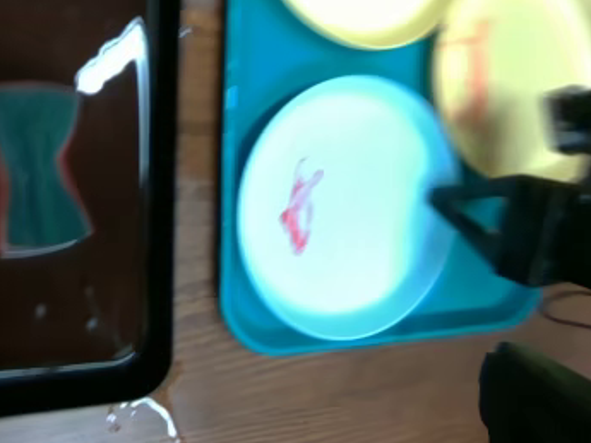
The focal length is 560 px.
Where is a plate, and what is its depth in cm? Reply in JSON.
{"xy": [345, 236], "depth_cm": 40.9}
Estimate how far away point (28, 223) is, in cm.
32.6
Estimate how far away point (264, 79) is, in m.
0.381
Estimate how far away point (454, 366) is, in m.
0.458
